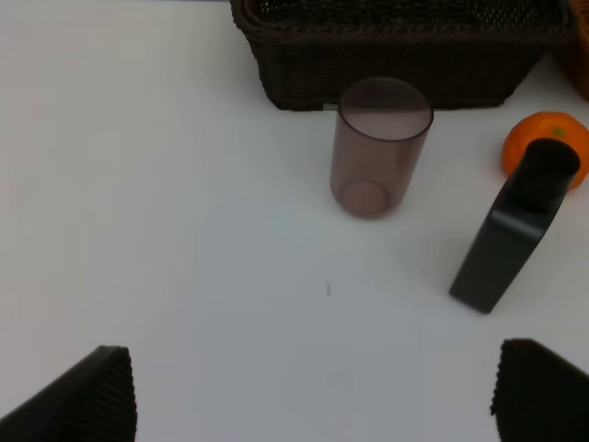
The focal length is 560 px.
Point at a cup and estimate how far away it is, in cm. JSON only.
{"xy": [385, 117], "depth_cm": 40.8}
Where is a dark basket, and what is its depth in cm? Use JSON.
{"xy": [467, 51], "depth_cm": 46.2}
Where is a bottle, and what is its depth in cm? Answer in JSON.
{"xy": [525, 209], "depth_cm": 33.8}
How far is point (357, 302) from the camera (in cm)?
41.4
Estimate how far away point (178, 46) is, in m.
0.579
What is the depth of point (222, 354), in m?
0.383
